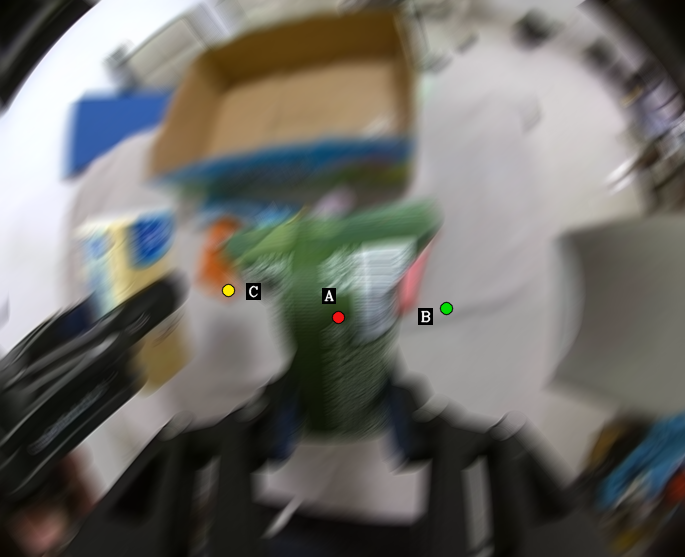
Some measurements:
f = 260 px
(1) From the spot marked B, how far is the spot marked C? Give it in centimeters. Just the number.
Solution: 23.0
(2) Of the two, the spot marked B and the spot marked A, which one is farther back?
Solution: spot marked B
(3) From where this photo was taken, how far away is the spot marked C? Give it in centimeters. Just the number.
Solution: 27.7
